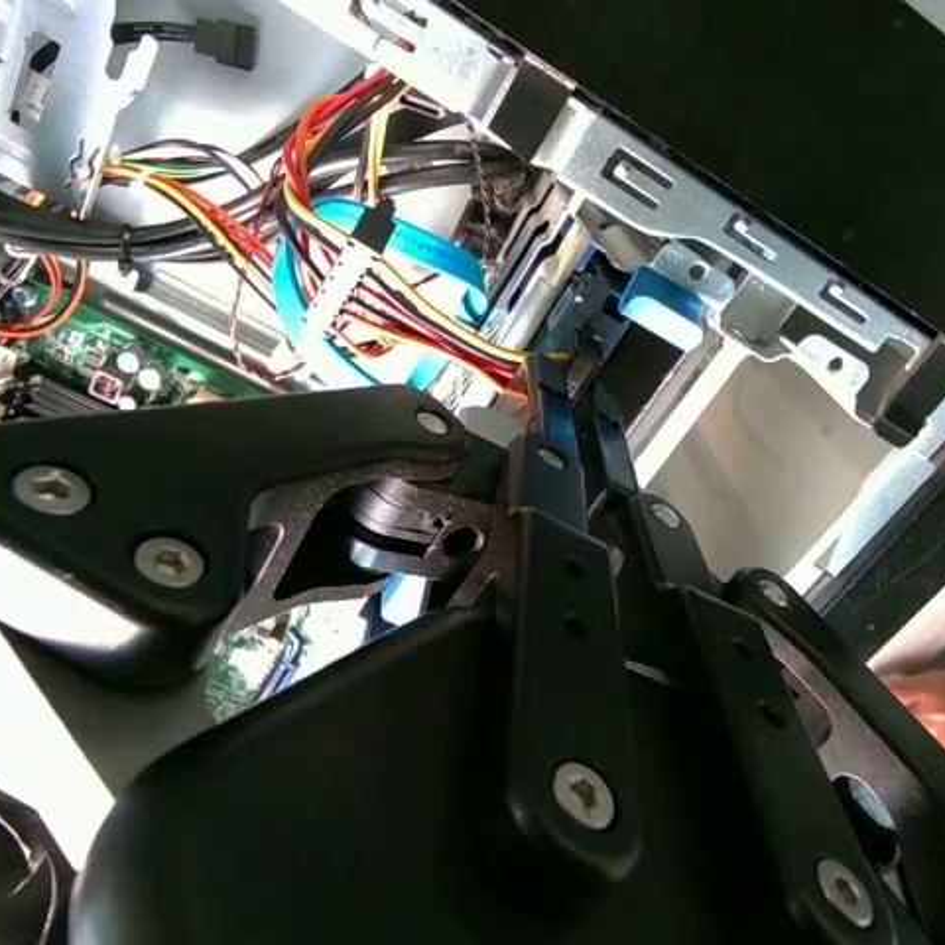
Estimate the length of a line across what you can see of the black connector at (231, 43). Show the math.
True size ≈ 2.0 cm
Endpoints: (194, 36), (256, 49)
Size in the image = sqrt((256 - 194)^2 + (49 - 36)^2) = 63 px
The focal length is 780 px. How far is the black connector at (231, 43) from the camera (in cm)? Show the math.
Depth = focal length * true size / size in the image = 780 * 2.0 / 63 = 24.8 cm
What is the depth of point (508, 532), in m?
0.100
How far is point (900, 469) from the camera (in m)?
0.159
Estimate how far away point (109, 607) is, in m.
0.065
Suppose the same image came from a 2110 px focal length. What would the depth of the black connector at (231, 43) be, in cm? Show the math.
Depth = focal length * true size / size in the image = 2110 * 2.0 / 63 = 67.0 cm
